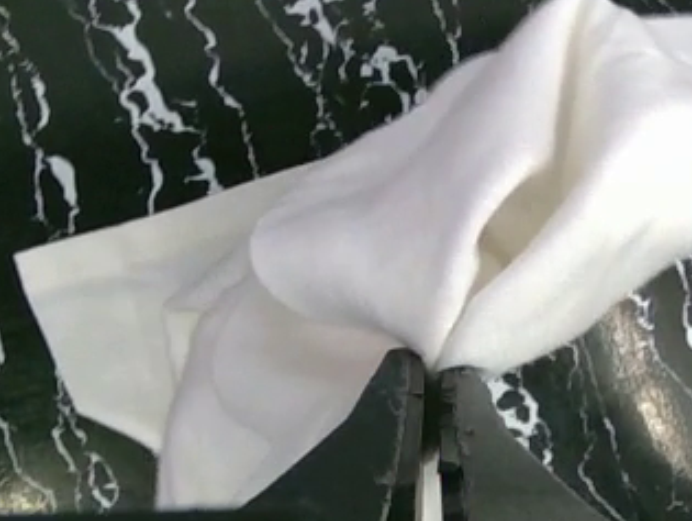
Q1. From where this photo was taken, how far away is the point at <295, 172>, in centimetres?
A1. 46.6cm

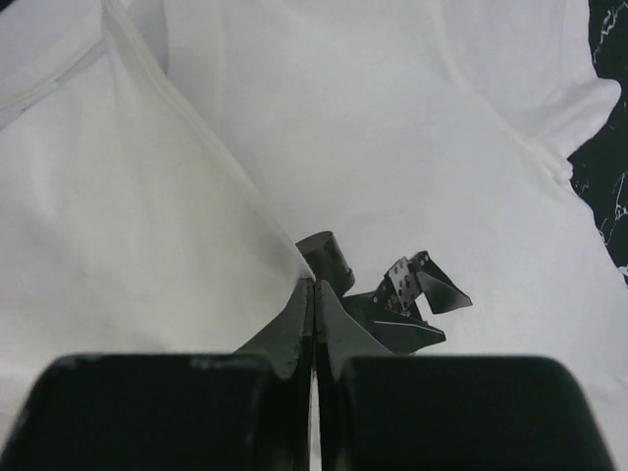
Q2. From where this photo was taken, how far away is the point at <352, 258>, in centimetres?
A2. 22.5cm

